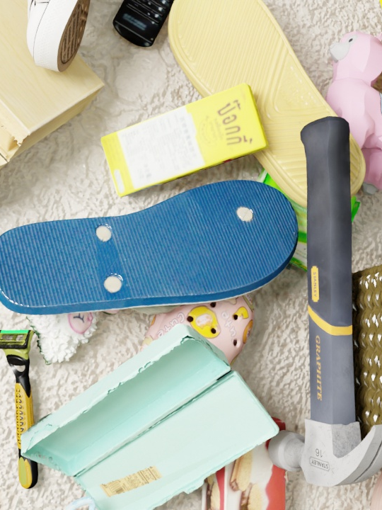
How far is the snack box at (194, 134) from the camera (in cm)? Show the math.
Edge pixels: (107, 164), (259, 114)
Physical span: about 14.9 cm
Span in pixels = sqrt((259 - 107)^2 + (164 - 114)^2) = 160 px
Focal length: about 650 px
Distance from the camera = focal length * physical span / span in pixels = 650 * 14.9 / 160 = 60.5 cm
